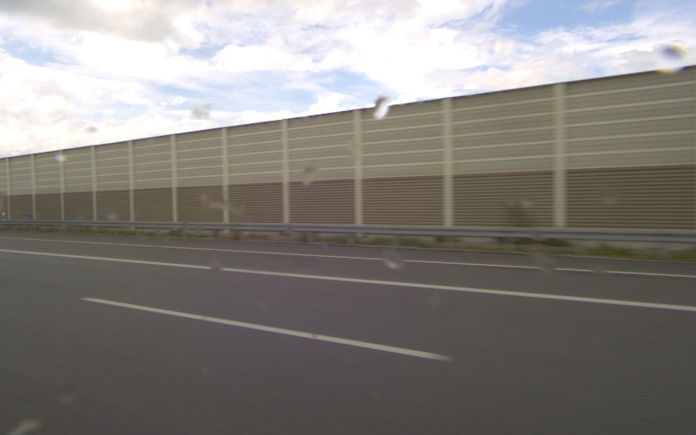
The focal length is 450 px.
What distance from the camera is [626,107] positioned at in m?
16.0

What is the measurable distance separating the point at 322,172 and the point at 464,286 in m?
13.7

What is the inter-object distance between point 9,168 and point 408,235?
35.1m

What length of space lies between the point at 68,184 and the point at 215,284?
29172 mm

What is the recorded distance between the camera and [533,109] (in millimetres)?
17329

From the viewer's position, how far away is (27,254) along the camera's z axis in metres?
14.0

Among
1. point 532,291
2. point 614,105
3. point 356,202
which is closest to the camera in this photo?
point 532,291

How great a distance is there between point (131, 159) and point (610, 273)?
26.7m

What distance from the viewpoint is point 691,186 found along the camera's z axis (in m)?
15.2

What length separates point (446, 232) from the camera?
53.0 ft

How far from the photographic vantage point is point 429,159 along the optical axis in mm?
19190

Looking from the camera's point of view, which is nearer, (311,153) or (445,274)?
(445,274)

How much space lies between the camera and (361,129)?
67.0ft

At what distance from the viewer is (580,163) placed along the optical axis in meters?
16.7

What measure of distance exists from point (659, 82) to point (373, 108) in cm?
1014

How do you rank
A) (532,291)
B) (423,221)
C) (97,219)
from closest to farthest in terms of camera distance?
(532,291) → (423,221) → (97,219)

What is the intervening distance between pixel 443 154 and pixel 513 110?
118 inches

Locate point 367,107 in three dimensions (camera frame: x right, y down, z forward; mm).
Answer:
(860, -4707, 20120)

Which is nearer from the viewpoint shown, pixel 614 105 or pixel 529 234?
pixel 529 234

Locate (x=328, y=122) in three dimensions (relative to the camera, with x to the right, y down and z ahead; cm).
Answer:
(-95, -428, 2124)

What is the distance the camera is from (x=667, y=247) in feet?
42.7

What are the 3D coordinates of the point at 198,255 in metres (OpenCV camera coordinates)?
(-4.68, 1.14, 13.81)

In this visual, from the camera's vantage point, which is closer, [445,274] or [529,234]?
[445,274]
